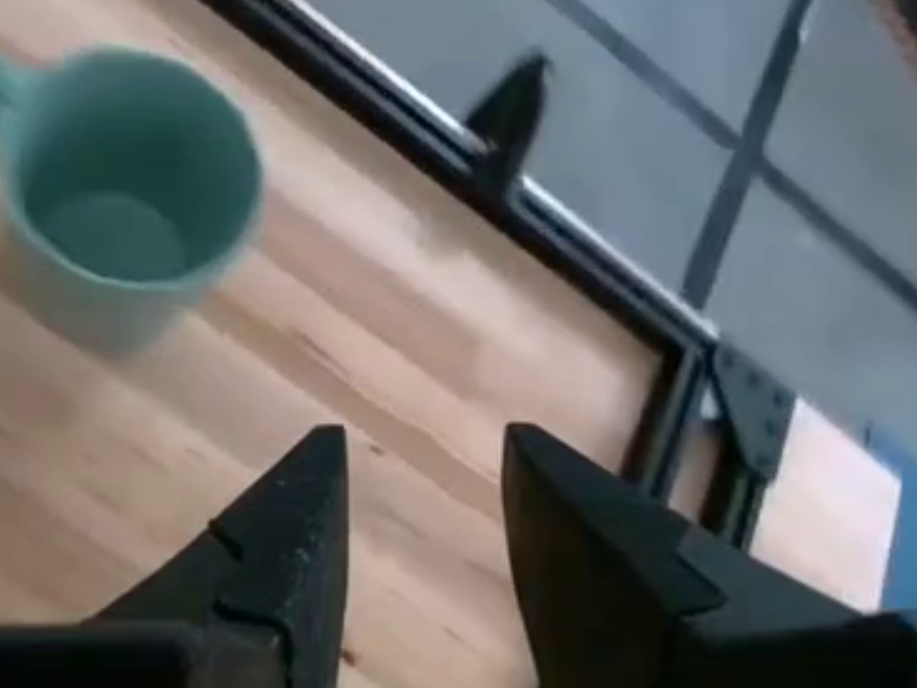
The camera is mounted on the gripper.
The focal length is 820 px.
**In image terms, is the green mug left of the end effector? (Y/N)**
Y

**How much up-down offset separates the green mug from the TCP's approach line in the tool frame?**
Up: 1.0 cm

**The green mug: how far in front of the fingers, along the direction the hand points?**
22.6 cm

